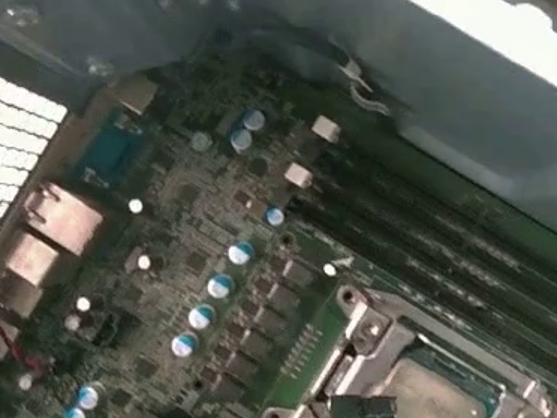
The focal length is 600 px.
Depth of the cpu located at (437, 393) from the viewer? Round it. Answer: 0.22 m
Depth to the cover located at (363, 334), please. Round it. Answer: 0.22 m
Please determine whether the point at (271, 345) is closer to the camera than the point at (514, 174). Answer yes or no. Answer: no
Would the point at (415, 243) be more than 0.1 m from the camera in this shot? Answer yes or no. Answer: yes
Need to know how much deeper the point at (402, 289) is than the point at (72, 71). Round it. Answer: 0.05 m
